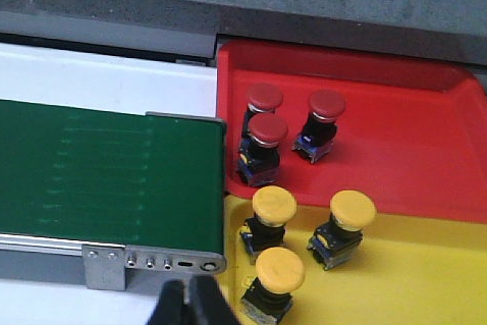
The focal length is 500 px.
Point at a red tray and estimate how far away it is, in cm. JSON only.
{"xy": [421, 144], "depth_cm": 59.1}
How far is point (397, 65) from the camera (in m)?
0.627
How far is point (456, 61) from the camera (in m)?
0.613
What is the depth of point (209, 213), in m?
0.418
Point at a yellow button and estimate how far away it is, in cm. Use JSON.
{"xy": [278, 266], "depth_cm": 38.3}
